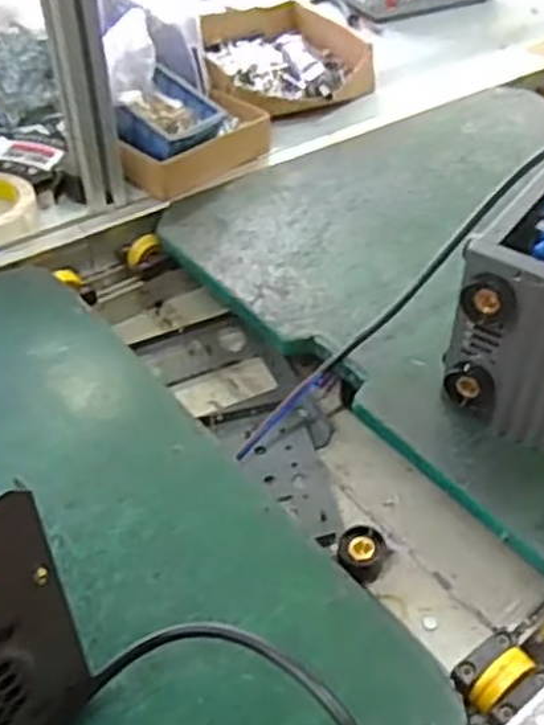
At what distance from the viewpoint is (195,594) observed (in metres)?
0.535

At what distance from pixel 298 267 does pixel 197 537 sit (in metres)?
0.321

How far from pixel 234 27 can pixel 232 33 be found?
14 millimetres

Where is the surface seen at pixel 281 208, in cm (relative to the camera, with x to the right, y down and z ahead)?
(1.1, -16.5, 86.7)

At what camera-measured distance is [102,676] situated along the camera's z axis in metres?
0.474

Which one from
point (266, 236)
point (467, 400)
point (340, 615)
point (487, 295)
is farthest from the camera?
point (266, 236)

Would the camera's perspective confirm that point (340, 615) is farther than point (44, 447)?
No

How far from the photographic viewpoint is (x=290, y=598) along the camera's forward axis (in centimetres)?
52.5

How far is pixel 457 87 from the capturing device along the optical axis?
1084 millimetres

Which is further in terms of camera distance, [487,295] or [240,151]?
[240,151]

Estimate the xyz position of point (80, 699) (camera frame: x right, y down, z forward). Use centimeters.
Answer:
(-10.6, 18.8, 46.2)

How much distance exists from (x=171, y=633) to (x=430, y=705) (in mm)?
159

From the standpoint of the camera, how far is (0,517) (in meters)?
0.352

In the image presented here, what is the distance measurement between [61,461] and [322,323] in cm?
25.4

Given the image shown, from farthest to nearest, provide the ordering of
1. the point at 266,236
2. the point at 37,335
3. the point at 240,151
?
1. the point at 240,151
2. the point at 266,236
3. the point at 37,335

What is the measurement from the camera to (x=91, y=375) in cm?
68.7

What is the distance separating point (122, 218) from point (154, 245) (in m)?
0.050

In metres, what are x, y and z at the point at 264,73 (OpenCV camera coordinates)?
(-0.009, -0.379, 1.064)

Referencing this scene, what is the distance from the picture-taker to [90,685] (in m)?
0.467

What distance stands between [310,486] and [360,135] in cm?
48.2

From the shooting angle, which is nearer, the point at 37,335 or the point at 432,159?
the point at 37,335

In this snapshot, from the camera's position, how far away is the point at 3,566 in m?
0.366

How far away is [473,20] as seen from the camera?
1.324 meters
